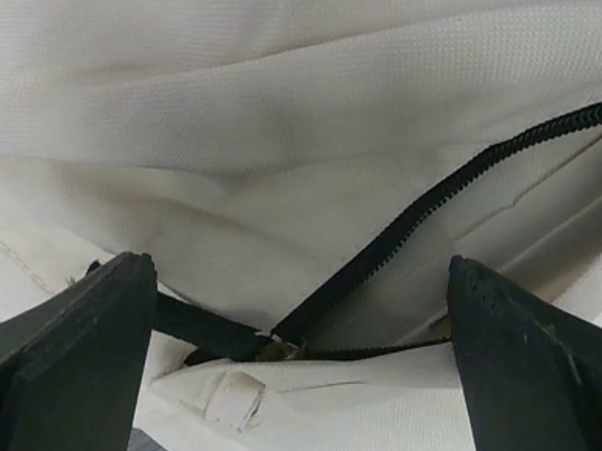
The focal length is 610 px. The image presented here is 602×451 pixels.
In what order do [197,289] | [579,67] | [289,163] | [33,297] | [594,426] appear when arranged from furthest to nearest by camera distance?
[33,297], [197,289], [289,163], [579,67], [594,426]

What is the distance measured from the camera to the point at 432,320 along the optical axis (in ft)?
0.51

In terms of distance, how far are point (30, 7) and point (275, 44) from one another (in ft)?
0.21

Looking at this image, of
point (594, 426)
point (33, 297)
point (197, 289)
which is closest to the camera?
point (594, 426)

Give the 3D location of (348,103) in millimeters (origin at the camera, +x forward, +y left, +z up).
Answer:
(122, -10, 25)

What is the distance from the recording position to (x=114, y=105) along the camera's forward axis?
0.14 metres

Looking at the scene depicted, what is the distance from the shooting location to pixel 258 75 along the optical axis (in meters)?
0.12

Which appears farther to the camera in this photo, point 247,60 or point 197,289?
point 197,289

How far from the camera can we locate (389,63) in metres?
0.12

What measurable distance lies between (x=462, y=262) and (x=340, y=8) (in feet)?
0.20

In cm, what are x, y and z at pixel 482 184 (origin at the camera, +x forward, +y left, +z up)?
(13.5, -4.1, 0.9)

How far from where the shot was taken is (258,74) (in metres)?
0.12

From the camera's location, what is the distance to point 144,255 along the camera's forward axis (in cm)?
14.7

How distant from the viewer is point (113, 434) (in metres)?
0.12

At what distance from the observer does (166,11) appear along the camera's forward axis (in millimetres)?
132

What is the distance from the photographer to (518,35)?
0.372 ft

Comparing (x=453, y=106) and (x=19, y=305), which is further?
(x=19, y=305)

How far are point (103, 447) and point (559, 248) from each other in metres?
0.10

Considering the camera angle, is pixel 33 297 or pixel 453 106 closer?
pixel 453 106

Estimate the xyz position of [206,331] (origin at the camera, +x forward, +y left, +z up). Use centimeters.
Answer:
(15.9, 2.4, -2.7)

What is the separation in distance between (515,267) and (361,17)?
0.07m

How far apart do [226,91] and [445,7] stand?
48mm

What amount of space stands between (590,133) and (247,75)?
0.07 m
